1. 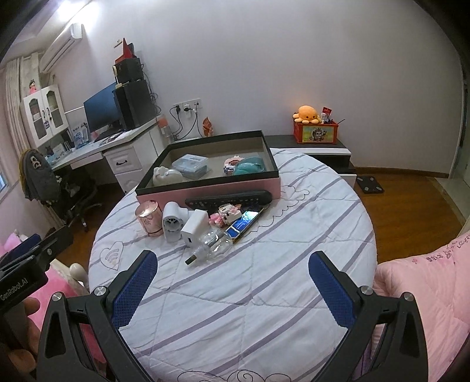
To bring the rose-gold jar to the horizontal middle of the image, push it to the right.
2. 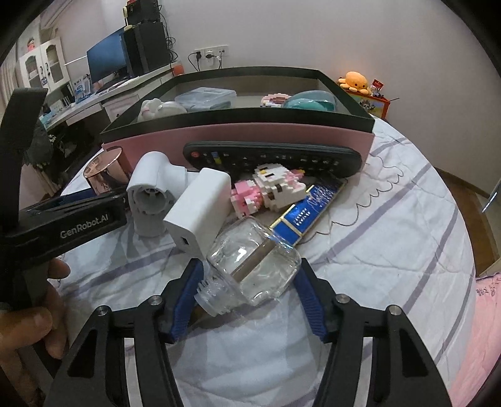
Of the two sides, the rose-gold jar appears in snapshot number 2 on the left.
